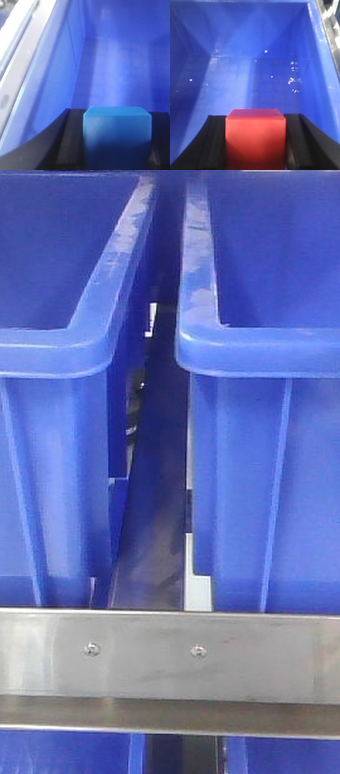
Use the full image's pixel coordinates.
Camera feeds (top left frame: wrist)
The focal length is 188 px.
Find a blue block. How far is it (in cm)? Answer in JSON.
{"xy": [116, 138], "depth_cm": 9.2}
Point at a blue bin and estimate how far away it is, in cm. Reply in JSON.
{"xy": [47, 96], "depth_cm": 24.8}
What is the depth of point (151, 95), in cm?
42.0
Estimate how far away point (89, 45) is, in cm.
49.7
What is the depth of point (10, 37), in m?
0.518
